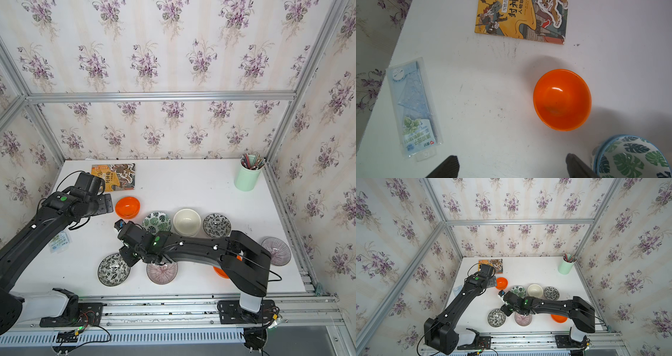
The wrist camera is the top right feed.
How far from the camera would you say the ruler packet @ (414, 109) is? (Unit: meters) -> Approx. 0.277 m
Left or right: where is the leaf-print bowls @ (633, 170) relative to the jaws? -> Right
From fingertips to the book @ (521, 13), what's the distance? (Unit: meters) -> Approx. 0.323 m
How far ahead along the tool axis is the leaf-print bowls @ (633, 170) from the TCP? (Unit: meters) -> Approx. 0.085 m
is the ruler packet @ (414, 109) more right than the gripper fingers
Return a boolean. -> False
